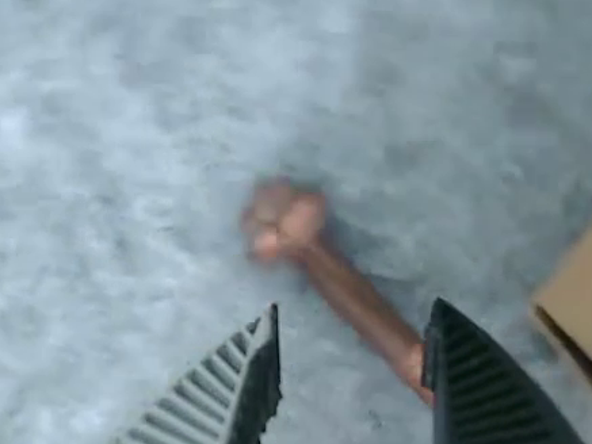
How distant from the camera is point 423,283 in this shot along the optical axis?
0.146 meters

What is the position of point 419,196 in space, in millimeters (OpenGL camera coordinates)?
(28, 6, -140)

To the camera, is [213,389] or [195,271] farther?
[195,271]

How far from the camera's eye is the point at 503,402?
0.093 m

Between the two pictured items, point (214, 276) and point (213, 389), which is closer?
point (213, 389)

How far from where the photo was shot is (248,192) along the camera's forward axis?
5.39 inches

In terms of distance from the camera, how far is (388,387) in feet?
0.497

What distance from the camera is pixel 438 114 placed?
13.6 cm

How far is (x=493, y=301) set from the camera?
0.148 meters

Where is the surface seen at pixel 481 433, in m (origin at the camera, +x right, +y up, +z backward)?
(0.027, -0.031, -0.087)

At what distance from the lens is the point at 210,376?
104 millimetres

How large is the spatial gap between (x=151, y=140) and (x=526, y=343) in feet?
0.339

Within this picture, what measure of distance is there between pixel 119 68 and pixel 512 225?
0.311ft

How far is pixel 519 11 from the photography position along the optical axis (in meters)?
0.131

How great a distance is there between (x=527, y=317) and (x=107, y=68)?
0.113 metres

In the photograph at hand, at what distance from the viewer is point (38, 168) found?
0.449 feet

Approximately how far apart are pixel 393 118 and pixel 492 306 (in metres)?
0.053

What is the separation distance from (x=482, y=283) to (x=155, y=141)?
0.273ft

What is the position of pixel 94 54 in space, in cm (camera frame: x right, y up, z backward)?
(-4.1, 3.4, -13.1)

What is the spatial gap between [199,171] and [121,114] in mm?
20
